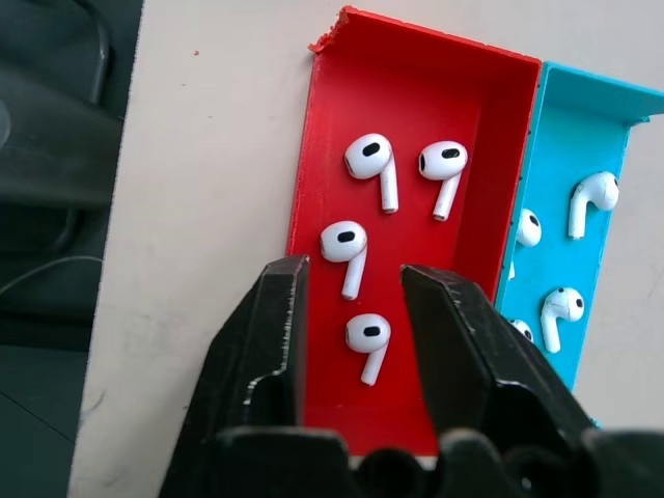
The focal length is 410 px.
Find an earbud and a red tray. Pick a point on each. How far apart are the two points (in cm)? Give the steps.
Earbud: at (367, 331), depth ≈ 15.7 cm
Red tray: at (416, 85), depth ≈ 15.7 cm
Difference in the image plane ≈ 9.6 cm
Depth difference = 15.7 − 15.7 = 0.0 cm
Total distance = √(difference in the image plane² + depth difference²) = √(9.6² + 0.0²) = 9.6 cm
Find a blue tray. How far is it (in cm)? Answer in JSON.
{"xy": [586, 113], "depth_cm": 17.2}
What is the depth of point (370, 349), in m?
0.159
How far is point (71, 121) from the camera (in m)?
0.287
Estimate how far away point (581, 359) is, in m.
0.191
